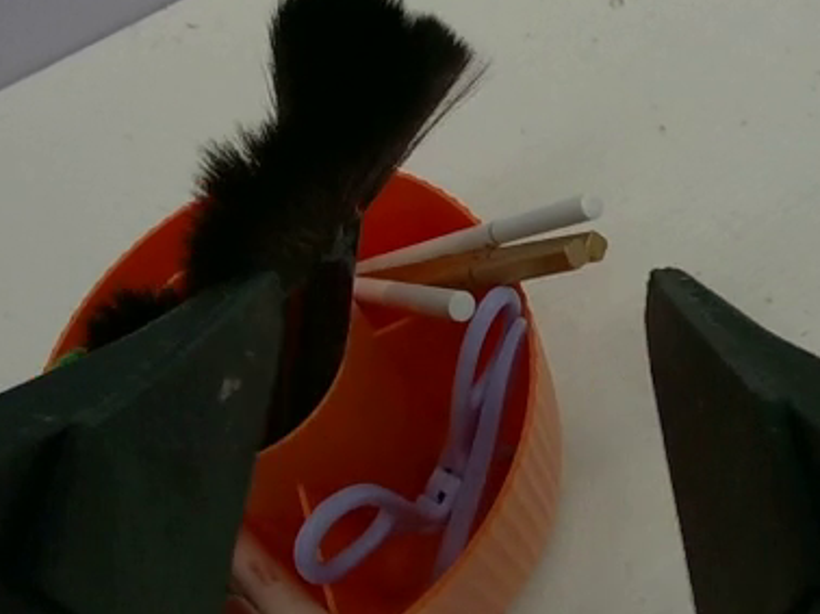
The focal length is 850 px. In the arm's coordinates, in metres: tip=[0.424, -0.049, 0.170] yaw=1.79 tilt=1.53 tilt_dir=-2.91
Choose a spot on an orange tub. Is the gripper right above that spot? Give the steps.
Orange tub: pixel (508, 513)
Spot straight below the gripper: (533, 452)
Gap right in the picture ~ -0.007 m
Gap up in the picture ~ -0.014 m
Picture right, in the arm's axes = (cos(yaw), sin(yaw)) = (cos(1.79), sin(1.79)) = (-0.217, 0.976)
Picture up, in the arm's axes = (-sin(yaw), cos(yaw)) = (-0.976, -0.217)
Move = gap right * picture right + gap up * picture up = -0.007 * (-0.217, 0.976) + (-0.014) * (-0.976, -0.217) = (0.015, -0.004) m
Goal = tip + move = (0.424, -0.049) + (0.015, -0.004) = (0.439, -0.053) m
Distance to move = sqrt(0.015**2 + (-0.004)**2) = 0.016 m
Lined up (within 0.02 m)? 0.016 < 0.02, so yes
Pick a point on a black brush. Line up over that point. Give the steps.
Black brush: pixel (346, 98)
Spot straight below the gripper: (533, 452)
Gap right in the picture ~ -0.015 m
Gap up in the picture ~ 0.026 m
Picture right, in the arm's axes = (cos(yaw), sin(yaw)) = (cos(1.79), sin(1.79)) = (-0.217, 0.976)
Picture up, in the arm's axes = (-sin(yaw), cos(yaw)) = (-0.976, -0.217)
Move = gap right * picture right + gap up * picture up = -0.015 * (-0.217, 0.976) + 0.026 * (-0.976, -0.217) = (-0.022, -0.020) m
Goal = tip + move = (0.424, -0.049) + (-0.022, -0.020) = (0.402, -0.069) m
Distance to move = sqrt((-0.022)**2 + (-0.020)**2) = 0.030 m
Lined up before the move (within 0.02 m)? 0.030 >= 0.02, so no
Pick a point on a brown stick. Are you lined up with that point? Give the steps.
Brown stick: pixel (508, 261)
Spot straight below the gripper: (533, 452)
Gap right in the picture ~ -0.001 m
Gap up in the picture ~ 0.039 m
Picture right, in the arm's axes = (cos(yaw), sin(yaw)) = (cos(1.79), sin(1.79)) = (-0.217, 0.976)
Picture up, in the arm's axes = (-sin(yaw), cos(yaw)) = (-0.976, -0.217)
Move = gap right * picture right + gap up * picture up = -0.001 * (-0.217, 0.976) + 0.039 * (-0.976, -0.217) = (-0.038, -0.009) m
Goal = tip + move = (0.424, -0.049) + (-0.038, -0.009) = (0.386, -0.058) m
Distance to move = sqrt((-0.038)**2 + (-0.009)**2) = 0.039 m
Lined up (within 0.02 m)? 0.039 >= 0.02, so no
